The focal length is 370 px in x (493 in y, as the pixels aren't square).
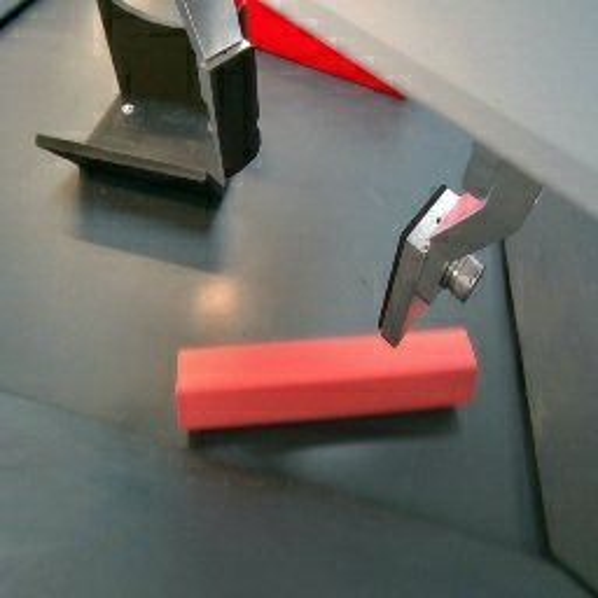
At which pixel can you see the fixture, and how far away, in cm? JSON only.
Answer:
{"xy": [141, 106], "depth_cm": 31.2}

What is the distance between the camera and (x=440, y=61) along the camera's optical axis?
6.8 centimetres

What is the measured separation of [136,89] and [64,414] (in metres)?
0.226

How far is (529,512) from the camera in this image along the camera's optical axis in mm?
179

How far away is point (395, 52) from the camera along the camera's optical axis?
0.072 meters

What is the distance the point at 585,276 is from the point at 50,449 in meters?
0.279

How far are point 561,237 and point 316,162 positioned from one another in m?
0.174

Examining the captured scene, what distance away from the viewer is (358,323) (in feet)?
0.746

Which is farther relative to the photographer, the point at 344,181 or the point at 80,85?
the point at 80,85

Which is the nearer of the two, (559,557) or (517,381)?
(559,557)

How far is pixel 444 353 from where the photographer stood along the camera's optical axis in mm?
185

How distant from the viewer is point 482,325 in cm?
23.0

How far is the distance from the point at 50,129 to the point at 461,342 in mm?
337

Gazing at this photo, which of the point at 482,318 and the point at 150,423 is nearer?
the point at 150,423

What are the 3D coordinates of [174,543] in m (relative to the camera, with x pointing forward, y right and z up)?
(0.127, -0.042, -0.064)

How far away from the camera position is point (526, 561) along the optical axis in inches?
6.19

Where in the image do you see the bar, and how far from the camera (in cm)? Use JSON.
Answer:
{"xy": [323, 381], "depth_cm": 17.6}

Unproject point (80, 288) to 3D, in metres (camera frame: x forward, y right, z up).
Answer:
(0.231, -0.135, 0.005)

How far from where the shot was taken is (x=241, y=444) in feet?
0.623
